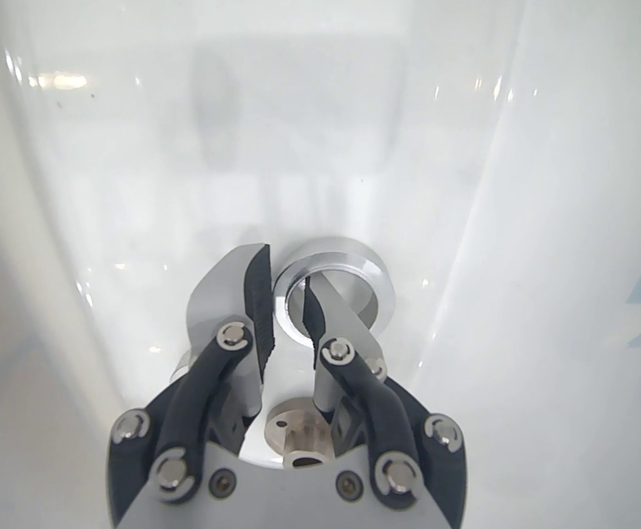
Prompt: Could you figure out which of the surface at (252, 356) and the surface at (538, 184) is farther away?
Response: The surface at (538, 184).

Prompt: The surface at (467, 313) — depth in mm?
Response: 142mm.

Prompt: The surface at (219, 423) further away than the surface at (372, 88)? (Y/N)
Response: N.

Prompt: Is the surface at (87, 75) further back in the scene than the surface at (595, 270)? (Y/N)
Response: N.

